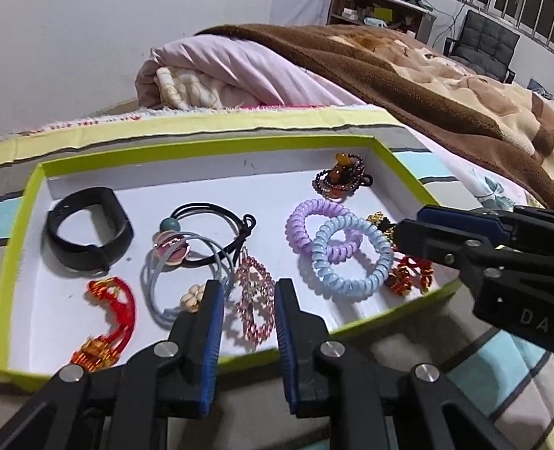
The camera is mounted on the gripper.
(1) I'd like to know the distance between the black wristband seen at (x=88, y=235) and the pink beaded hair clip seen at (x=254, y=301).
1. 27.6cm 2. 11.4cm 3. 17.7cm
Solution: 2. 11.4cm
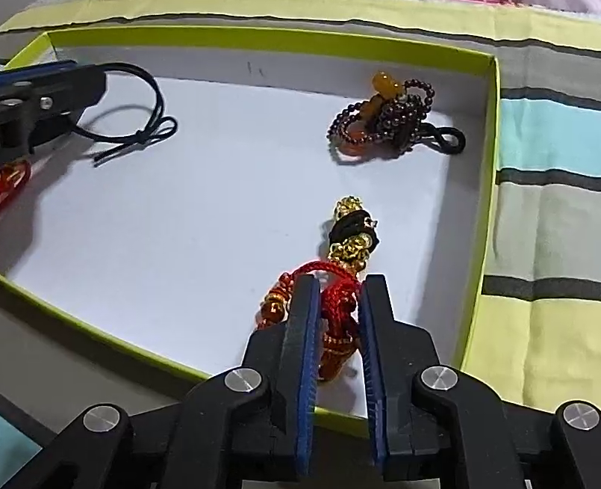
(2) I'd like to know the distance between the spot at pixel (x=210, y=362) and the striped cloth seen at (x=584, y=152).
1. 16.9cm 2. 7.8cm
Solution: 1. 16.9cm
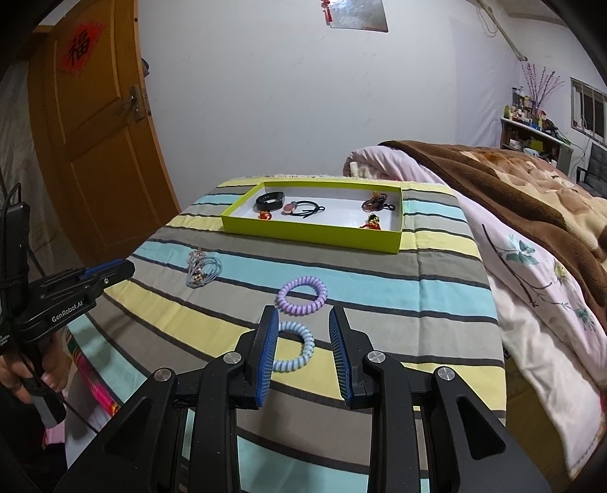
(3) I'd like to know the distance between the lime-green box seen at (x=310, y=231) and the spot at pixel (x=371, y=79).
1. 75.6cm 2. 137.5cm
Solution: 2. 137.5cm
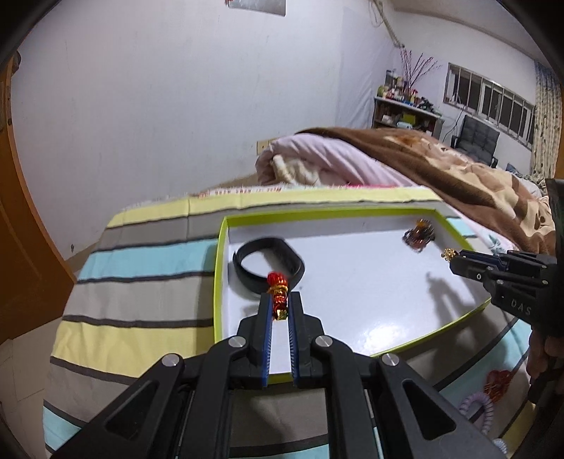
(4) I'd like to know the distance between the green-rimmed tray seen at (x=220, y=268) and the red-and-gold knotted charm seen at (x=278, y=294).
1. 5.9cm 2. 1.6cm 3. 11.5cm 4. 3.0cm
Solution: 1. 5.9cm
